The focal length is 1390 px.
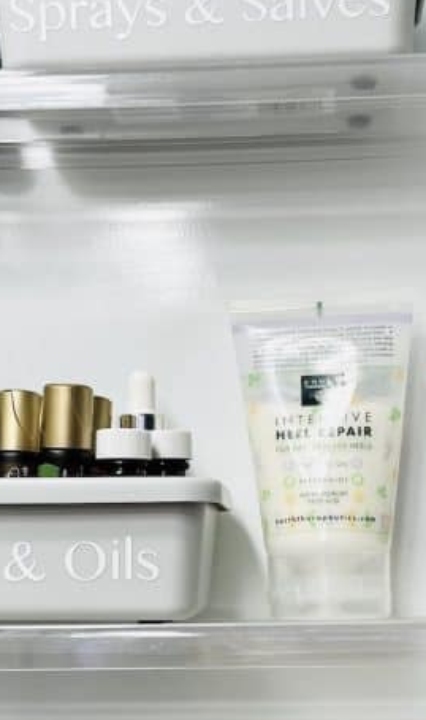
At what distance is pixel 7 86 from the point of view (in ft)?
2.21

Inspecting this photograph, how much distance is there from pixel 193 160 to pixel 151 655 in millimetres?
289

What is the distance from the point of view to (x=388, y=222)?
773 millimetres

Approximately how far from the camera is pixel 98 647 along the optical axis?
0.63 m

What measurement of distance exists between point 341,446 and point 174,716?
0.18 metres

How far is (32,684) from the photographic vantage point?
0.75 metres

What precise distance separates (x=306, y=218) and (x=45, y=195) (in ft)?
0.48

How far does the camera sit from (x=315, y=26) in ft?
2.15

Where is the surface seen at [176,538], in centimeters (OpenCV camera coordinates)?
(-2, 8, 63)

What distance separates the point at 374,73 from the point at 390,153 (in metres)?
0.12

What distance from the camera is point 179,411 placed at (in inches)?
29.9

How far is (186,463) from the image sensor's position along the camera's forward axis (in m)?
0.68

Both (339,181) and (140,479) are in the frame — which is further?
(339,181)

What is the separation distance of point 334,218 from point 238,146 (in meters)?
0.07

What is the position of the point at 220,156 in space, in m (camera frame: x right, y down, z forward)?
(0.00, -0.11, 0.78)

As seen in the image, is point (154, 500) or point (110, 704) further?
point (110, 704)

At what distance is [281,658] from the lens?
0.66 m

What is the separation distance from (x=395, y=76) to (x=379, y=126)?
0.08 m

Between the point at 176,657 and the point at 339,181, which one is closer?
the point at 176,657

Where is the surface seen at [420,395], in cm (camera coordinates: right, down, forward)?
(11, 2, 75)

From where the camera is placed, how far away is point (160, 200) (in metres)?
0.78
